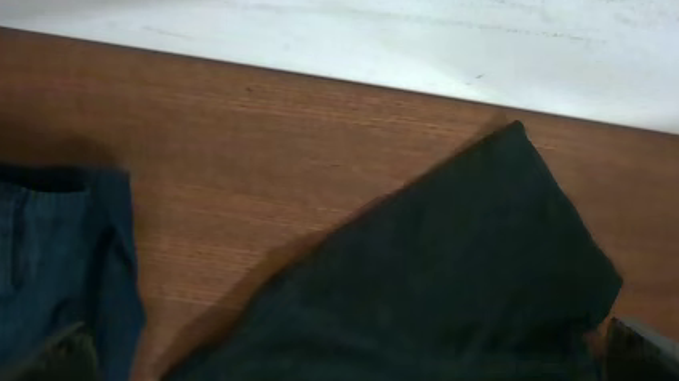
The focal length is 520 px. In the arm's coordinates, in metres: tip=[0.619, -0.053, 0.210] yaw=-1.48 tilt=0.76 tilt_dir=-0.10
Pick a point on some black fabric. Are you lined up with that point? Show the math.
Black fabric: at (404, 346)
Going straight down, the gripper lands at: (285, 326)
Error right in the picture ≈ 0.069 m
Error up in the picture ≈ -0.011 m
Picture right, in the arm's axes = (cos(yaw), sin(yaw)) = (cos(-1.48), sin(-1.48)) = (0.091, -0.996)
Picture up, in the arm's axes = (-sin(yaw), cos(yaw)) = (0.996, 0.091)
Move = error right * picture right + error up * picture up = 0.069 * (0.091, -0.996) + (-0.011) * (0.996, 0.091) = (-0.005, -0.070) m
Goal = tip + move = (0.619, -0.053) + (-0.005, -0.070) = (0.614, -0.123) m
Distance to move = sqrt((-0.005)^2 + (-0.070)^2) = 0.070 m
Lined up (within 0.02 m)? 0.070 >= 0.02, so no
